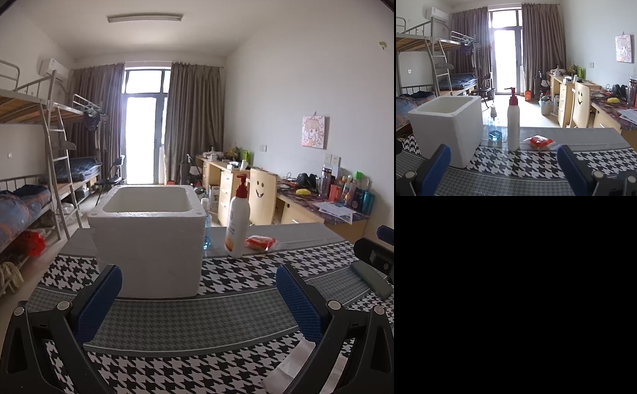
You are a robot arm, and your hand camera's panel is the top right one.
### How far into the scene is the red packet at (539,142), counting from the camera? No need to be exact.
42 cm.

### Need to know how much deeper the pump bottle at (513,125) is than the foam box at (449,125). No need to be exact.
11 cm.

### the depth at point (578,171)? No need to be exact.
7 cm.

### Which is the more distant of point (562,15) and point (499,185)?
Point (562,15).

